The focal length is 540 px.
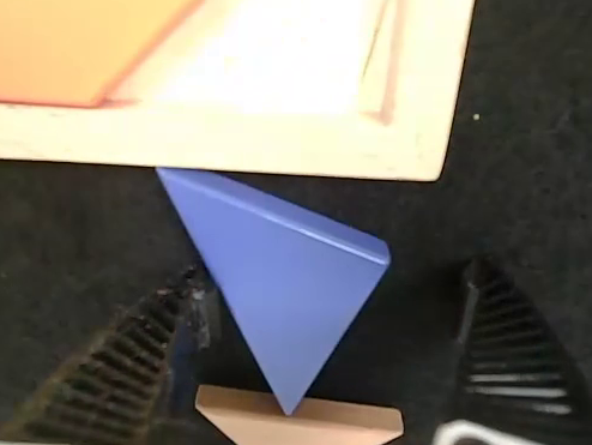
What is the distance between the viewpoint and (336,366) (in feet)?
0.446

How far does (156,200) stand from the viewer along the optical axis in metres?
0.111

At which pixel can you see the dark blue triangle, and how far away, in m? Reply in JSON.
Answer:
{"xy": [281, 269], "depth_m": 0.114}

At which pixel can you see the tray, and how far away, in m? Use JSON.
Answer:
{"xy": [179, 144], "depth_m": 0.099}

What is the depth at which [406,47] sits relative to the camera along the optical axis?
0.312 ft

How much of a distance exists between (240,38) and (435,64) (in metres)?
0.035

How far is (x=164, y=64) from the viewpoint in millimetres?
96

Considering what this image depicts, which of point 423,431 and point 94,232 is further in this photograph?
point 423,431

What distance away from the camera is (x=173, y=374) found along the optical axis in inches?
3.80

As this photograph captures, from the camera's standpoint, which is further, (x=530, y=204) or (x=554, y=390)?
(x=530, y=204)

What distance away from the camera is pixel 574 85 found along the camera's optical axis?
0.346 ft

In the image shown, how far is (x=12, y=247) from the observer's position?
11.3 cm

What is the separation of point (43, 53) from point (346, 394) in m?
0.104

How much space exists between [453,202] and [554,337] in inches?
1.26

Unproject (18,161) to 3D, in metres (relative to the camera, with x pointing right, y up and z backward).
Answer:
(-0.055, 0.012, -0.104)

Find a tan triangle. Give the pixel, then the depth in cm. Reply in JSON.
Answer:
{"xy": [298, 428], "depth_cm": 13.3}

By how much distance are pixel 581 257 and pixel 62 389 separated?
0.108m

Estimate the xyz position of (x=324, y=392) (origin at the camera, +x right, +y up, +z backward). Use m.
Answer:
(0.007, -0.043, -0.140)

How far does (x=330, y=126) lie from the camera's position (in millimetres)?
100

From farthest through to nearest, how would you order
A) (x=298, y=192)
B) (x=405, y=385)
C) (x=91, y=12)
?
(x=405, y=385) > (x=298, y=192) > (x=91, y=12)
